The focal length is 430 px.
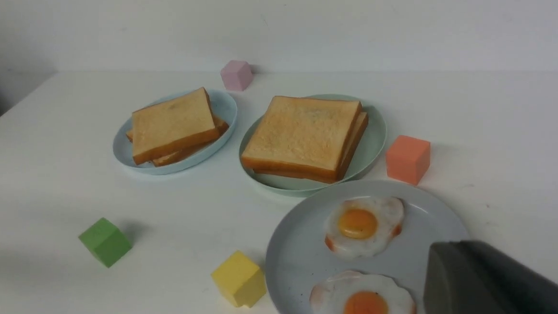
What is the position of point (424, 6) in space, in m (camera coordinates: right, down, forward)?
(0.188, -0.193, 0.567)

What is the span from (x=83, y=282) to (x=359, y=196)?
31.7cm

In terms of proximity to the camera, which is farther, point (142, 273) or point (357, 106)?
point (357, 106)

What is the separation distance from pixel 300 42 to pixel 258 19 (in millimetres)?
73

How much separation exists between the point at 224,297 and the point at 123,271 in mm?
136

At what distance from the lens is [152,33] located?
784mm

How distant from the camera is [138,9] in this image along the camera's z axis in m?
0.76

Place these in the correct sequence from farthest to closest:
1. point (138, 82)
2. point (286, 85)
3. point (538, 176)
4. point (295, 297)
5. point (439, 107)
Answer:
1. point (138, 82)
2. point (286, 85)
3. point (439, 107)
4. point (538, 176)
5. point (295, 297)

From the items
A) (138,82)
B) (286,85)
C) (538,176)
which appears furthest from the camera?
(138,82)

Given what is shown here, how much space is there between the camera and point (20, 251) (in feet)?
1.78

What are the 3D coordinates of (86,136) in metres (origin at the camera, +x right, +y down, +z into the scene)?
(-0.315, -0.034, 0.722)

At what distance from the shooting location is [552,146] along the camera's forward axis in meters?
0.47

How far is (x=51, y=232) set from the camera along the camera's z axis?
21.90 inches

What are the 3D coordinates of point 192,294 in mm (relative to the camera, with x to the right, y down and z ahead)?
(-86, 137, 434)

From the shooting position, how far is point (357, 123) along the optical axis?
542 mm

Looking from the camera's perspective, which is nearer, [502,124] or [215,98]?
[502,124]

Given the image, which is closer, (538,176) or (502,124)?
(538,176)

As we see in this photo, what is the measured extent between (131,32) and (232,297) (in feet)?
1.93

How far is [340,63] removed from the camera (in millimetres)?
677

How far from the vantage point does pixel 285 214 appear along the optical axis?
0.49 metres

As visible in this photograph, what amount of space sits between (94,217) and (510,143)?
0.51 meters

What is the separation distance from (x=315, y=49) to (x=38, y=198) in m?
0.46

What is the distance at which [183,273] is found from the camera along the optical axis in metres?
0.46
